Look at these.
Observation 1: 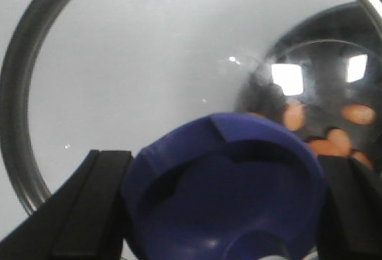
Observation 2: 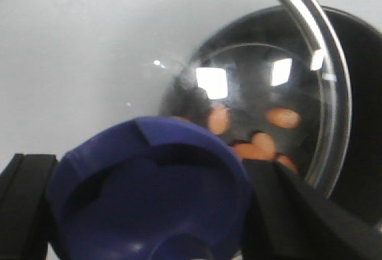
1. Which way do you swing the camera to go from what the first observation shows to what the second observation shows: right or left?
right
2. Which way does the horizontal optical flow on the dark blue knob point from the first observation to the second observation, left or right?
left
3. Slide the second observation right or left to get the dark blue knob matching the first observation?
right
